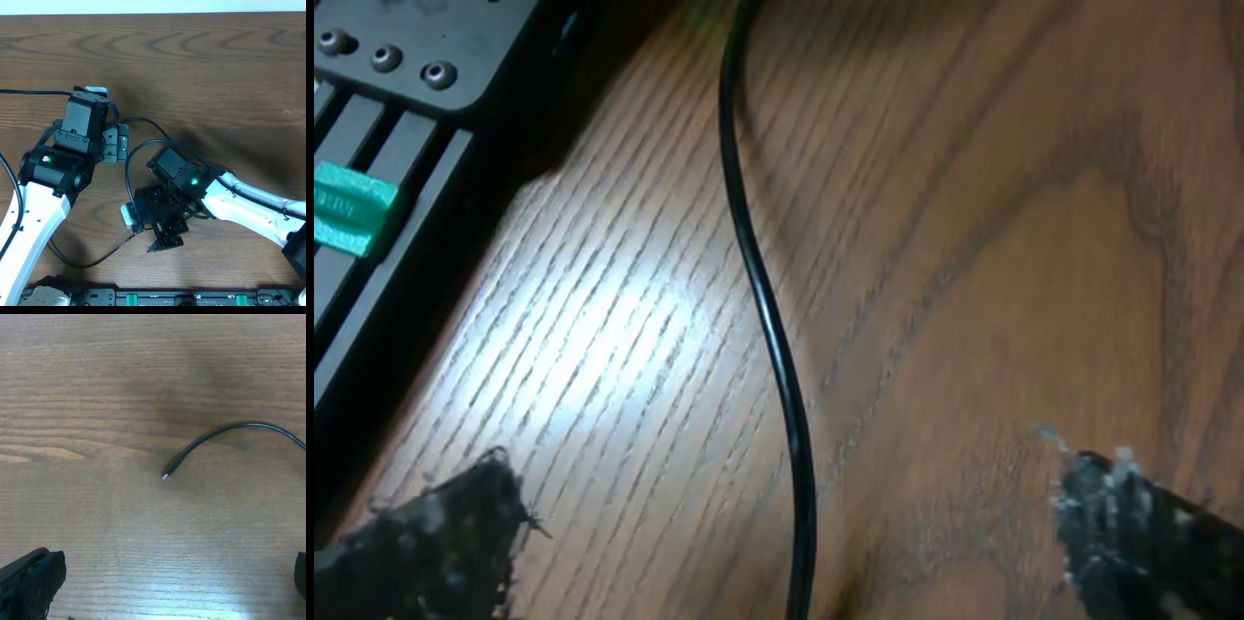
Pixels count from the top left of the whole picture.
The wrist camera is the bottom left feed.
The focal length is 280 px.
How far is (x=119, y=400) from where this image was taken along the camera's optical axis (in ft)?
1.038

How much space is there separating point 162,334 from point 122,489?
0.186 metres

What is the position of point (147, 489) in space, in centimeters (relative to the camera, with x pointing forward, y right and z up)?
(29.2, -0.5, -2.4)

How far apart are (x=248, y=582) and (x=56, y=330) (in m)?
0.359

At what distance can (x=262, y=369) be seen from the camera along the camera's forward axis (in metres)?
0.297

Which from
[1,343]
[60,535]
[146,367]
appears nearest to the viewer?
[60,535]

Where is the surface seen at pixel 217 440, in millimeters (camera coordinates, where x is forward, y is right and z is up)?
(290, 69, 28)

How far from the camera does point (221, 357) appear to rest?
1.007ft

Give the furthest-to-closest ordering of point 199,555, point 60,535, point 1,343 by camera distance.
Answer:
point 1,343 > point 60,535 > point 199,555

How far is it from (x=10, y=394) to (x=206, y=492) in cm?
25.3

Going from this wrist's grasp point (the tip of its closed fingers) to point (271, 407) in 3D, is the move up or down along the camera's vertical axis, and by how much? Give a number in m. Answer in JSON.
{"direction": "up", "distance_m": 0.098}

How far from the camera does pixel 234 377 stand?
0.300 meters

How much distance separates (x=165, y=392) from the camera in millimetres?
309

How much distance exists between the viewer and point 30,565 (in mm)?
83

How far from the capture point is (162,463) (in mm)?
294

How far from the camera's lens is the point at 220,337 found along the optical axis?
0.312m

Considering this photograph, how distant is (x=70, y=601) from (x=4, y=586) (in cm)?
23.9

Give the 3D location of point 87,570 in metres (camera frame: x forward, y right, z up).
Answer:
(0.286, -0.065, -0.104)

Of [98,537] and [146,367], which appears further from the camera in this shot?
[146,367]

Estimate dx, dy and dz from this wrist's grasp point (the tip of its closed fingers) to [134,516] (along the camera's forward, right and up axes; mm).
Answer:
(194, -28, -17)

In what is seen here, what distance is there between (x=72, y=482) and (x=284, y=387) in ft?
0.827

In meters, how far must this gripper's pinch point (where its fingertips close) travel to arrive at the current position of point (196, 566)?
0.189

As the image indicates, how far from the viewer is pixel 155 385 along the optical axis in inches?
12.32

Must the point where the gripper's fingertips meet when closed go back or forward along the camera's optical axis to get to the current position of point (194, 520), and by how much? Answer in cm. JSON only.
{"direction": "forward", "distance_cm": 18.3}

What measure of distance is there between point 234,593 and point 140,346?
286mm

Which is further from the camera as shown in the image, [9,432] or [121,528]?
[9,432]
